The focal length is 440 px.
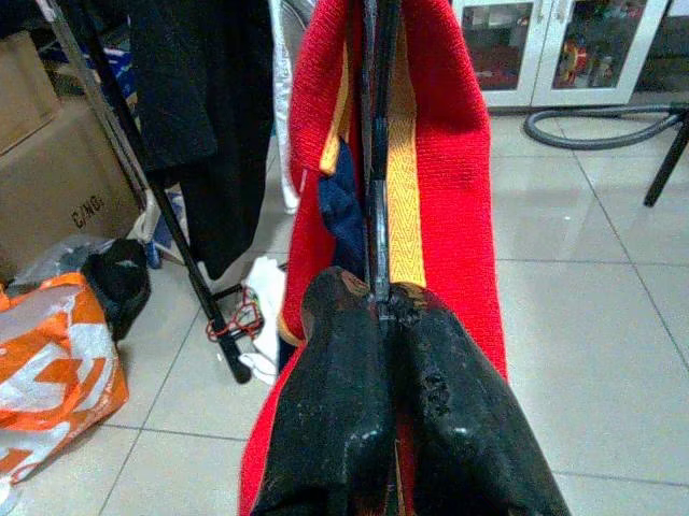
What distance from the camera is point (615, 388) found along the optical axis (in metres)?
0.81

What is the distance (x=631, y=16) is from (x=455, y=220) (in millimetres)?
1692

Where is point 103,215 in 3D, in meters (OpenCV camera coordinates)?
(-0.648, -0.102, 1.165)

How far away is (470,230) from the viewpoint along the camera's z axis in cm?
12.4

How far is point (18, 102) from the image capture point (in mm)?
989

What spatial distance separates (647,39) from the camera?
139.2 centimetres

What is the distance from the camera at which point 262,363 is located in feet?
2.98

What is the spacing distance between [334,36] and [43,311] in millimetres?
809

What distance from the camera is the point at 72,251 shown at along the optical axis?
1024 mm

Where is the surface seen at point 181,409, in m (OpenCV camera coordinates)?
(-0.325, 0.312, 0.863)

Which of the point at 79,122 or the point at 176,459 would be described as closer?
the point at 176,459

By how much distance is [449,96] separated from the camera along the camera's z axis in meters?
0.12

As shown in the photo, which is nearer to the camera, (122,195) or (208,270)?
(208,270)

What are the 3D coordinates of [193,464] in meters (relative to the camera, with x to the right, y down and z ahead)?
(-0.273, 0.384, 0.782)

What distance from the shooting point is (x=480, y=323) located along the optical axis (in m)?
0.12

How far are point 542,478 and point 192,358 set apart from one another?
3.219ft

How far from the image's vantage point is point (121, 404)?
0.89 m

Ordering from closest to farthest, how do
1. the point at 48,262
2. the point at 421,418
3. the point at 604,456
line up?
the point at 421,418
the point at 604,456
the point at 48,262

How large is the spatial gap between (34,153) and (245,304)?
0.58 metres

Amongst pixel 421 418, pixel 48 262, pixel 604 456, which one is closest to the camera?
pixel 421 418

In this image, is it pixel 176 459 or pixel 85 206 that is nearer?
pixel 176 459

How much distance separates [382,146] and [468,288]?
48 mm

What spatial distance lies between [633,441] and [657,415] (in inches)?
3.01
